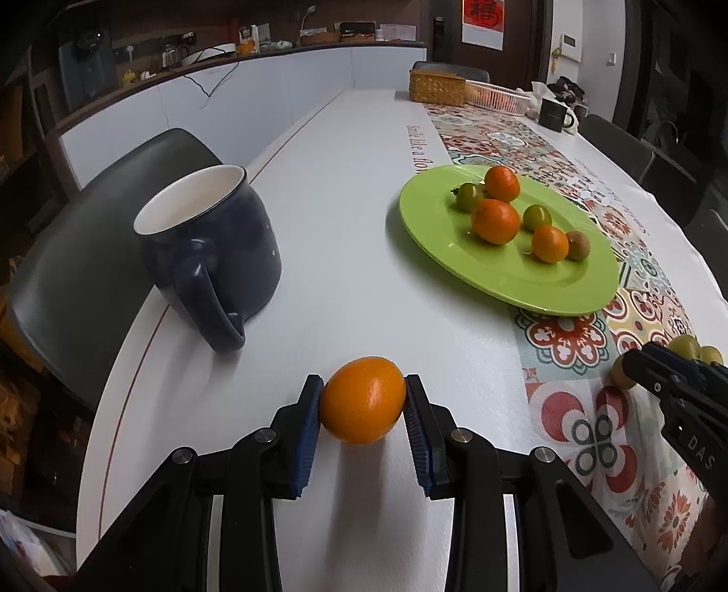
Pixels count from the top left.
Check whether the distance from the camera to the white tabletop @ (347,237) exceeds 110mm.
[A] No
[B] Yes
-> [B] Yes
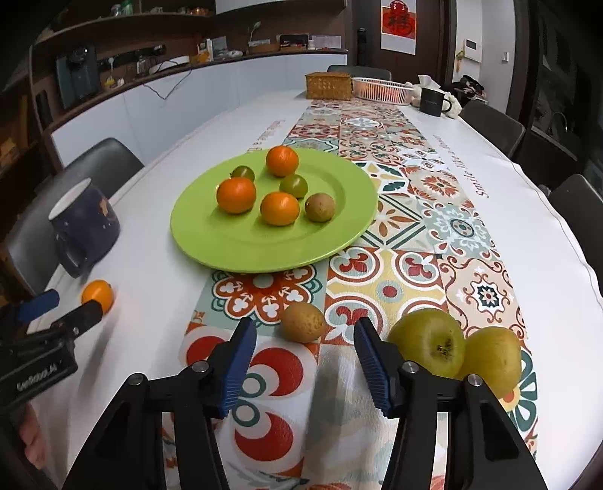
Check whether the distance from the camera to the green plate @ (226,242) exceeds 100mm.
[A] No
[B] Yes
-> [B] Yes
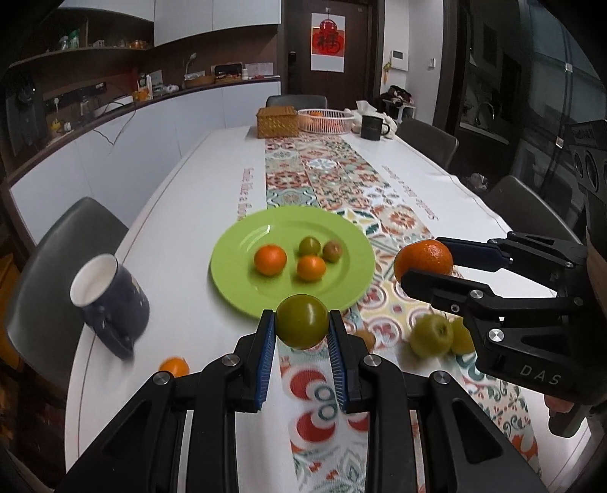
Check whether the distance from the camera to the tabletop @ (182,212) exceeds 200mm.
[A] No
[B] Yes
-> [B] Yes
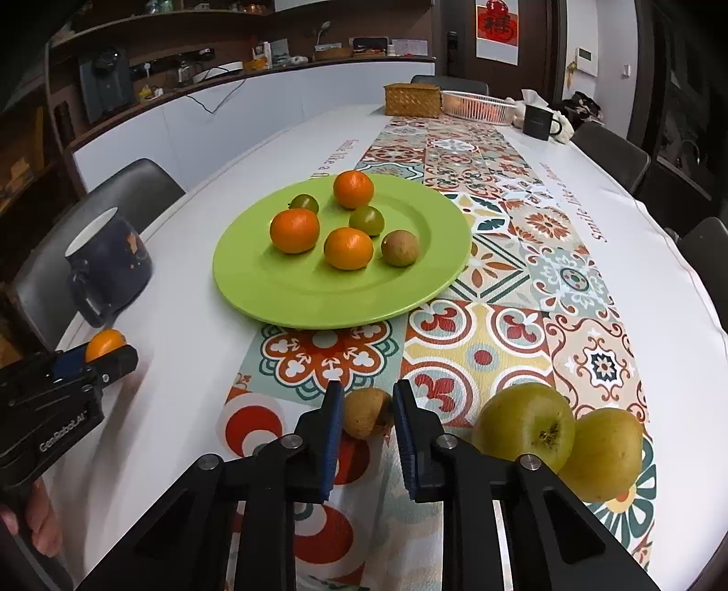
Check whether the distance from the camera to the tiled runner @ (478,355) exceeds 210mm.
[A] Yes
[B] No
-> [B] No
